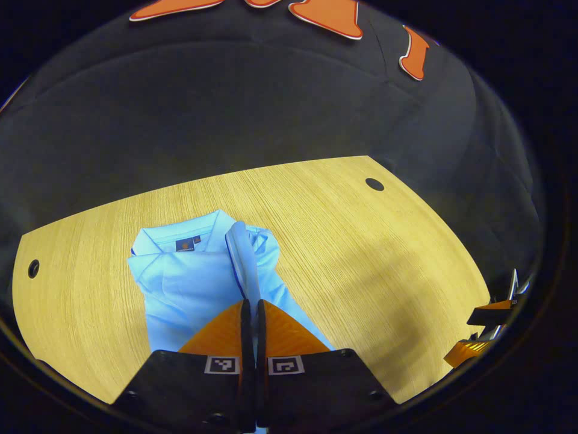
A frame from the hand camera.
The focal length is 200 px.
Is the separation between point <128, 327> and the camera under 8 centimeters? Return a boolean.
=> false
